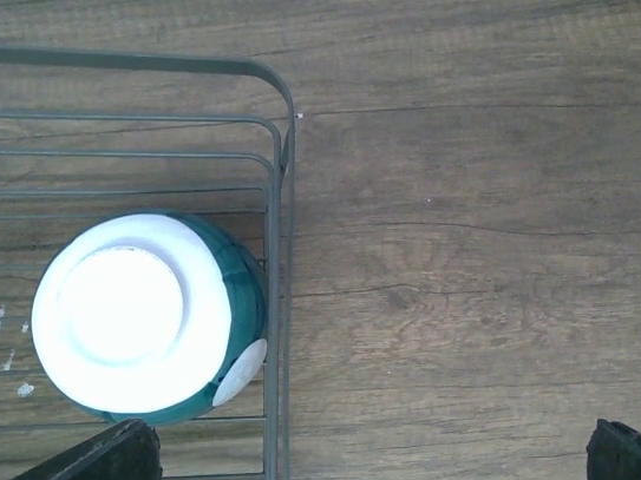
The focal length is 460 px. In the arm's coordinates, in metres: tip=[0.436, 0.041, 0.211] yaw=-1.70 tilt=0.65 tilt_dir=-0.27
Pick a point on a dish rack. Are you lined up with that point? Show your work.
Dish rack: pixel (279, 235)
Going straight down, the gripper lands at: (339, 403)
Error right in the image: about -0.041 m
Error up in the image: about 0.105 m
Image right, in the arm's axes = (cos(yaw), sin(yaw)) = (cos(-1.70), sin(-1.70)) = (-0.129, -0.992)
Image up, in the arm's axes = (-sin(yaw), cos(yaw)) = (0.992, -0.129)
Move = error right * image right + error up * image up = -0.041 * (-0.129, -0.992) + 0.105 * (0.992, -0.129) = (0.109, 0.027) m
New position = tip + move = (0.436, 0.041) + (0.109, 0.027) = (0.545, 0.068) m
Distance to move = sqrt(0.109^2 + 0.027^2) = 0.112 m
Lined up (within 0.02 m)? 0.112 >= 0.02, so no
